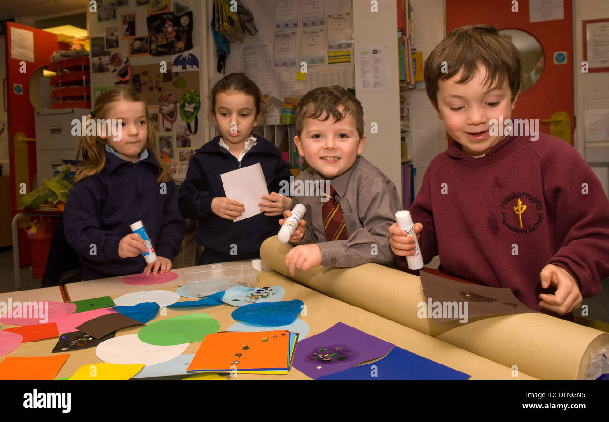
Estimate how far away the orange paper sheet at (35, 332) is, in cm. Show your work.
Opposite edges: (5, 330), (56, 324)
Physical span ≈ 9.7 cm
Apparent span = √((56 − 5)² + (330 − 324)²) = 51 px
Focal length ≈ 430 px
Depth = focal length × physical span ÷ apparent span = 430 × 9.7 ÷ 51 = 81.8 cm
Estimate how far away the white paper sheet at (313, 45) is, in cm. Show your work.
Opposite edges: (313, 27), (313, 64)
Physical span ≈ 29.7 cm
Apparent span = 64 − 27 = 37 px
Depth = focal length × physical span ÷ apparent span = 430 × 29.7 ÷ 37 = 345.2 cm
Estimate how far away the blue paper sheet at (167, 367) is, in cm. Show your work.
Opposite edges: (131, 378), (193, 358)
Physical span ≈ 9.7 cm
Apparent span = √((193 − 131)² + (378 − 358)²) = 65 px
Depth = focal length × physical span ÷ apparent span = 430 × 9.7 ÷ 65 = 64.2 cm
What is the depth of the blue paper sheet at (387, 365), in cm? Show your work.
Opposite edges: (319, 377), (470, 376)
Physical span ≈ 21.3 cm
Apparent span = √((470 − 319)² + (377 − 376)²) = 151 px
Depth = focal length × physical span ÷ apparent span = 430 × 21.3 ÷ 151 = 60.7 cm
